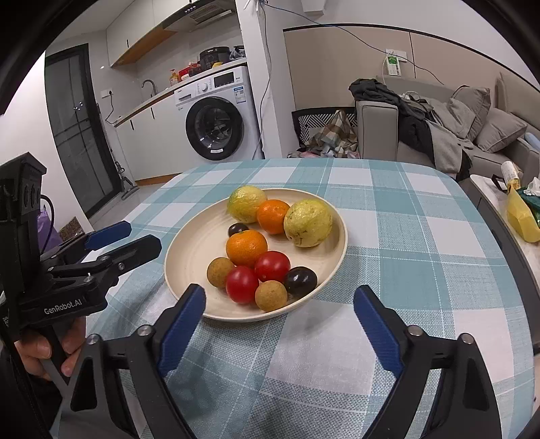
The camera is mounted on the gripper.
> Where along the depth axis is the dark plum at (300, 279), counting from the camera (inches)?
Approximately 7 inches.
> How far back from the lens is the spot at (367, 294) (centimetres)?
About 10 centimetres.
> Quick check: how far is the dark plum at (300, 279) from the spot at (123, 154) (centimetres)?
Around 294 centimetres, point to point.
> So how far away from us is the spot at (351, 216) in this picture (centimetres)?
The camera is 27 centimetres from the spot at (351, 216).
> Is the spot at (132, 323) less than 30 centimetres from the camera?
yes
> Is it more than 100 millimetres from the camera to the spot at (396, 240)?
yes
